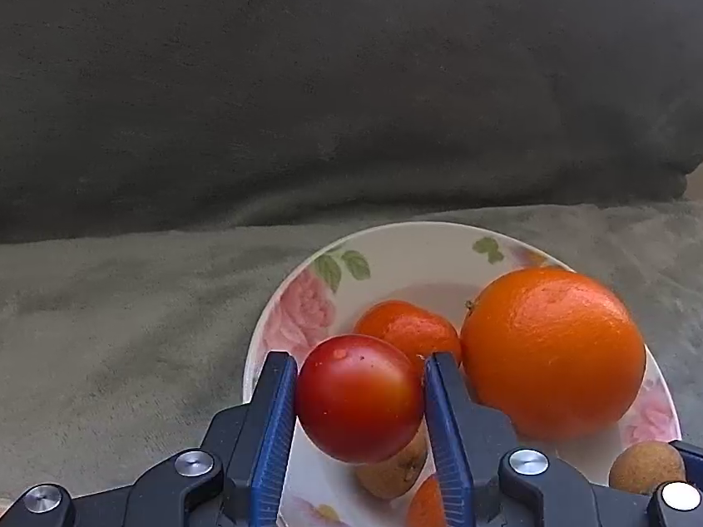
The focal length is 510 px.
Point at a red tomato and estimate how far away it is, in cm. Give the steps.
Location: (359, 393)
Opposite edges: (300, 370), (417, 428)
Span in the image = √((417 - 300)² + (428 - 370)²) = 131 px
Actual span ≈ 3.0 cm
Depth = focal length × actual span / span in the image = 510 × 3.0 / 131 = 11.7 cm
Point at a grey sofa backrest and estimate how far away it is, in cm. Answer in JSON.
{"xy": [174, 2], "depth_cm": 17.5}
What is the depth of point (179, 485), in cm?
7.3
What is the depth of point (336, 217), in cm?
27.6
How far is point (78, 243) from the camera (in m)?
0.209
